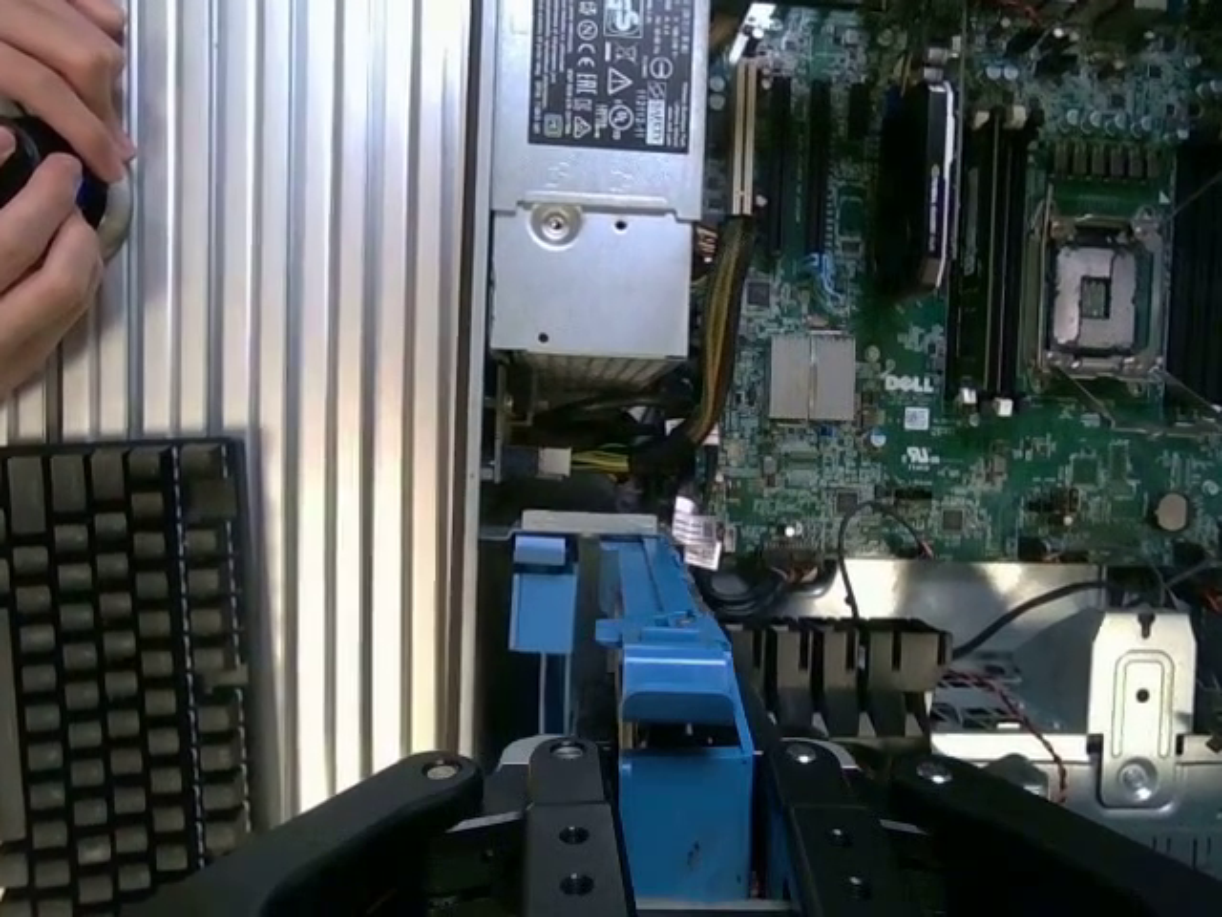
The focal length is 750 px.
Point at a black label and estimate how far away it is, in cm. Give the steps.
Pixel: (608, 58)
Edge pixels: (533, 70), (691, 77)
Size in the image = sqrt((691 - 533)^2 + (77 - 70)^2) = 158 px
Real size: about 5.0 cm
Distance = focal length * real size / size in the image = 750 * 5.0 / 158 = 23.7 cm
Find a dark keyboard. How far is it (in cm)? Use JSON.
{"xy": [125, 782], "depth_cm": 36.8}
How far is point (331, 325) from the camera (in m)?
0.400
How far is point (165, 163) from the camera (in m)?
0.392
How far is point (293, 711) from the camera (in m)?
0.408
